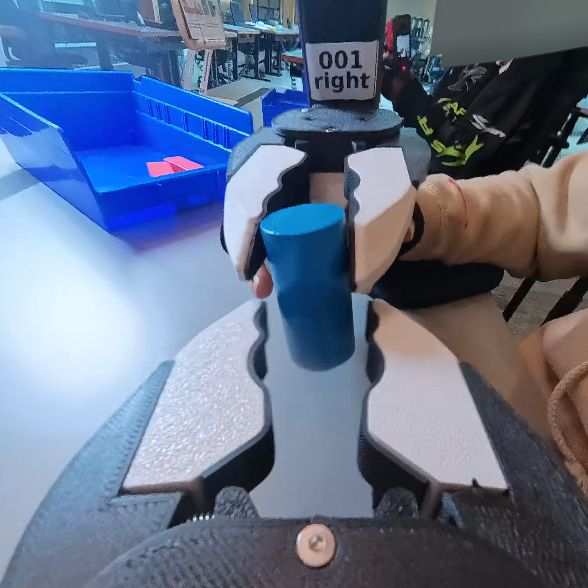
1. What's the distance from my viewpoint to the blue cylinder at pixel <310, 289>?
About 11.0 centimeters.
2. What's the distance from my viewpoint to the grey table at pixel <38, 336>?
About 24.9 centimeters.
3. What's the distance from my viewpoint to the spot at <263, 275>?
About 16.9 centimeters.
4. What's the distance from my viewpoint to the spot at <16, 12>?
About 312.3 centimeters.
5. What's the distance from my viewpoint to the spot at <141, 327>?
About 26.4 centimeters.
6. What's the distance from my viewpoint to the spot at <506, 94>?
About 84.5 centimeters.
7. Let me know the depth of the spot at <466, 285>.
Its depth is about 32.3 centimeters.
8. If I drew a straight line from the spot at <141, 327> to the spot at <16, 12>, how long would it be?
My estimate is 428.6 centimeters.
